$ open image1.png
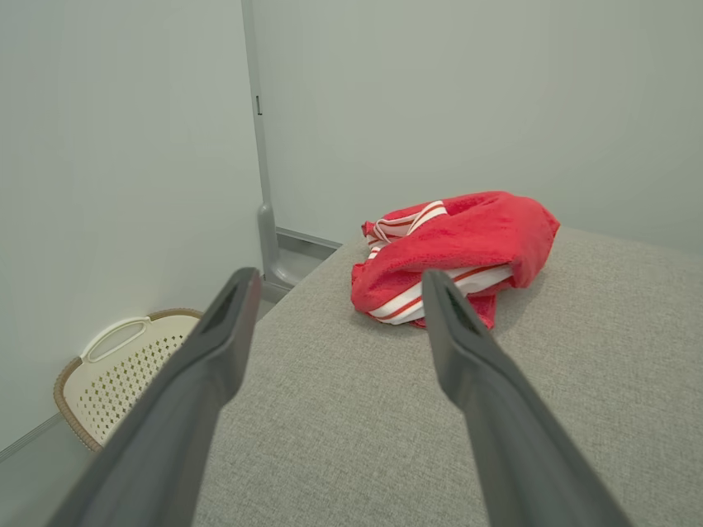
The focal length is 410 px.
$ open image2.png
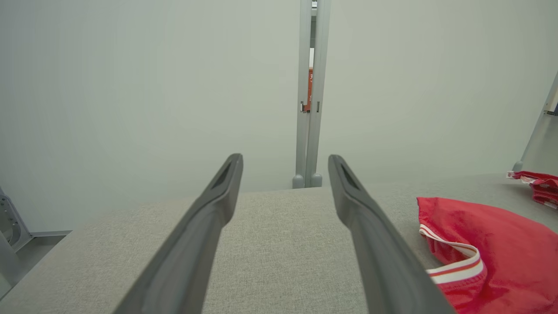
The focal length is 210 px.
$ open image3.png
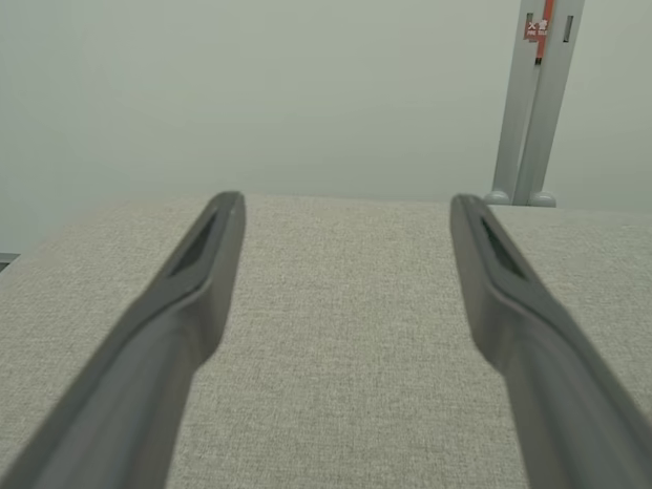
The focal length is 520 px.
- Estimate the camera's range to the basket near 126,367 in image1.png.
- Roughly 61.8cm.
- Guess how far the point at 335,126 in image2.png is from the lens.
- 71.2cm from the camera.
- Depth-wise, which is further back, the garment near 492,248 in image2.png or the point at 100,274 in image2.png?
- The point at 100,274 in image2.png, by depth.
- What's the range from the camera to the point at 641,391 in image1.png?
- I'd estimate 27.7cm.
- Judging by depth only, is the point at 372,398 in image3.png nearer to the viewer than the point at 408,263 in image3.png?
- yep
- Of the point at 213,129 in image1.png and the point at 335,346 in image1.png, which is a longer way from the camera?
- the point at 213,129 in image1.png
